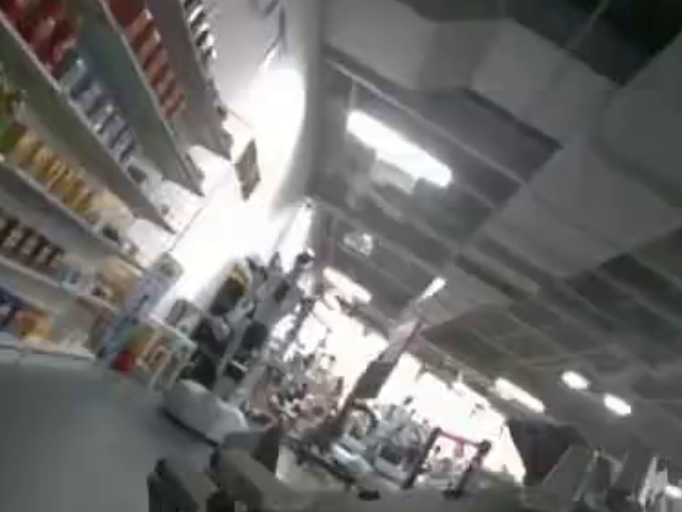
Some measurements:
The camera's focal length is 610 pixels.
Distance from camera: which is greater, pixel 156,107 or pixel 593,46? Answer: pixel 593,46
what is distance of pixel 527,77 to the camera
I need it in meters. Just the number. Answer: 5.00
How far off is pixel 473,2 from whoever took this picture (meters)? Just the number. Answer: 4.86
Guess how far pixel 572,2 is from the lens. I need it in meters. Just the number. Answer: 4.47
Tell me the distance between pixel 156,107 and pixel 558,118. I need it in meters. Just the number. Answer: 3.43
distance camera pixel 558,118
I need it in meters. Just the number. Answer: 5.15
